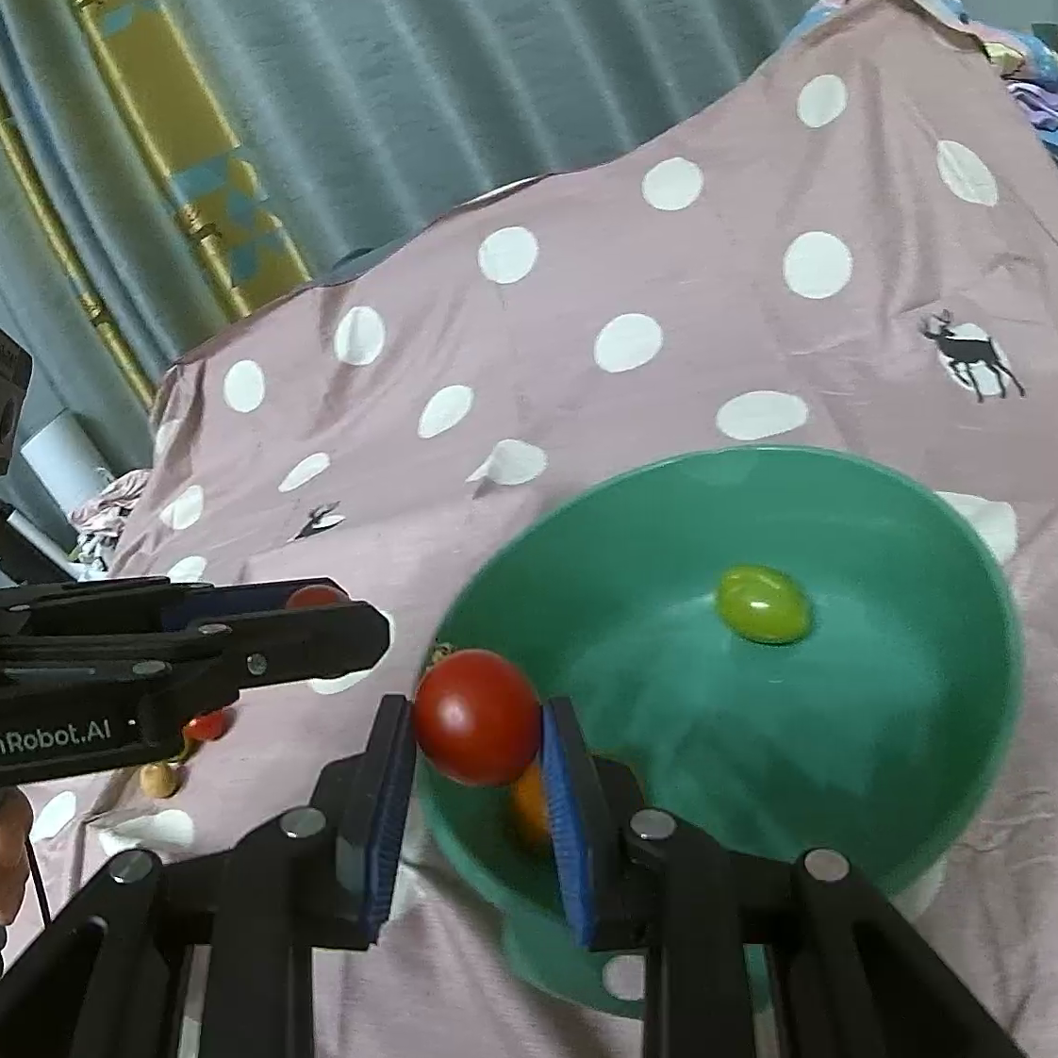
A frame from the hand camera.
A gripper closing on the red tomato at (476, 711) needs an opening of about 1.0 in.
The estimated distance from the red tomato at (476, 711) to the green bowl at (864, 736) is 6.7 in.
Given the red tomato at (476, 711) and the green bowl at (864, 736), the farther one from the lens is the green bowl.
